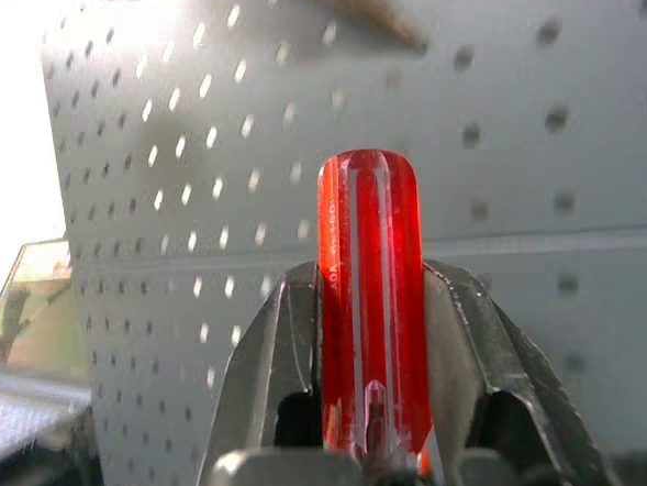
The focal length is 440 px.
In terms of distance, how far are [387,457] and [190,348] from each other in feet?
0.55

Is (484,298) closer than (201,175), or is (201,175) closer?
(484,298)

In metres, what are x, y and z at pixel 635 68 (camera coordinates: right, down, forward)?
(0.082, -0.046, 0.110)

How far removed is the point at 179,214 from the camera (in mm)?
225

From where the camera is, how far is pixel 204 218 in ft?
0.70

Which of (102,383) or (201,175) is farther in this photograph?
(102,383)

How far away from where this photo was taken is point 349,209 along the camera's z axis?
9.5cm

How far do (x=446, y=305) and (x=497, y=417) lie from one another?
0.073 ft

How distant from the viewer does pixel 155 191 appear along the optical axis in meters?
0.23

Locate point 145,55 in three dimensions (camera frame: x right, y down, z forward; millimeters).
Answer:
(-94, -99, 227)

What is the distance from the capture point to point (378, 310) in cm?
8.8

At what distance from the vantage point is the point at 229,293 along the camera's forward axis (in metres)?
0.21

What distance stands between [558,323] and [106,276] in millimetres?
249

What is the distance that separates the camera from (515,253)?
133 mm

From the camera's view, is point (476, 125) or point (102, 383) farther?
point (102, 383)

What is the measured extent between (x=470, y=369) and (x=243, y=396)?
0.111ft

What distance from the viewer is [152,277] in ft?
0.80
